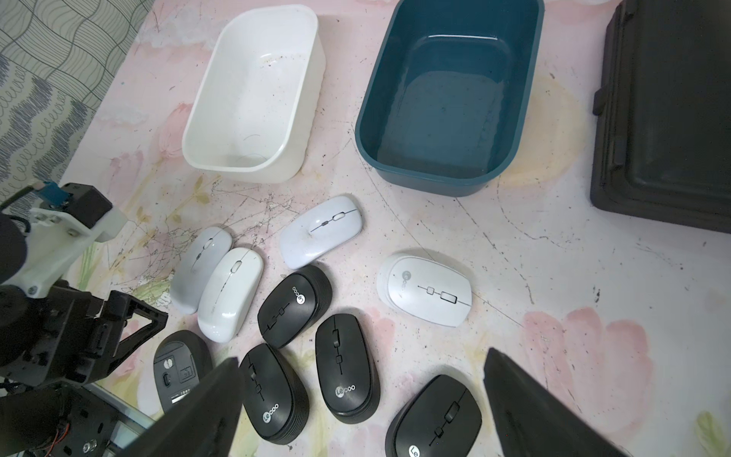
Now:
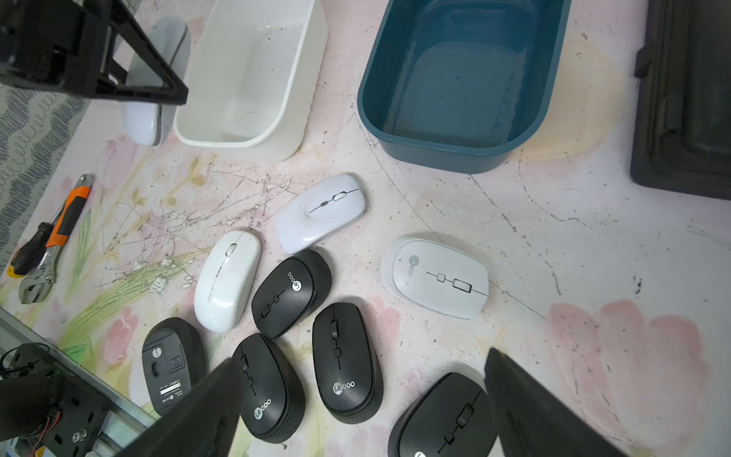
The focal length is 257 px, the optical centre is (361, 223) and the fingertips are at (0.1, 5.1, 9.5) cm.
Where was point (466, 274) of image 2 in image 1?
[452, 287]
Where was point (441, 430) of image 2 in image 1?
[432, 426]
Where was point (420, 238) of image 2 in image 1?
[412, 255]
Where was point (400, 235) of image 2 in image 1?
[393, 252]
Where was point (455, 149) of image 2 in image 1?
[442, 179]
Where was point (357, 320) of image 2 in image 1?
[356, 329]
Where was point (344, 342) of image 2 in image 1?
[345, 349]
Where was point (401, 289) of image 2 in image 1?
[395, 301]
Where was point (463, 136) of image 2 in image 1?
[448, 163]
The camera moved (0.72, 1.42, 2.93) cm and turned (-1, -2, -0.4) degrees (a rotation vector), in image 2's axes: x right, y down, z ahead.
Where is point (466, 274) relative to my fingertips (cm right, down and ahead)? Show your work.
Same point in image 1: (452, 287)
Lens distortion: small, but non-square pixels can throw off triangulation
Depth by eye ≈ 22.8 cm
Right of the camera ≈ 9.4 cm
Down from the camera ≈ 4.2 cm
Offset = (right, down, depth) − fingertips = (9.4, 4.2, 22.8) − (0.1, 5.1, 9.5) = (9.3, -0.9, 13.3) cm
Between the fingers? no
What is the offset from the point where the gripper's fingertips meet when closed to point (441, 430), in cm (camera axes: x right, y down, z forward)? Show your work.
Same point in image 1: (432, 426)
Lens distortion: small
Without the rotation = (432, 426) rotated by (1, 2, 0.4) degrees = (439, 421)
Parallax in y = 421 − 430 = -9 px, too small to triangulate
Depth by eye ≈ 20.5 cm
Right of the camera ≈ 6.4 cm
Down from the camera ≈ 15.4 cm
Offset = (right, down, depth) − fingertips = (6.4, 15.4, 20.5) − (0.1, 5.1, 9.5) = (6.3, 10.3, 11.0) cm
Between the fingers? no
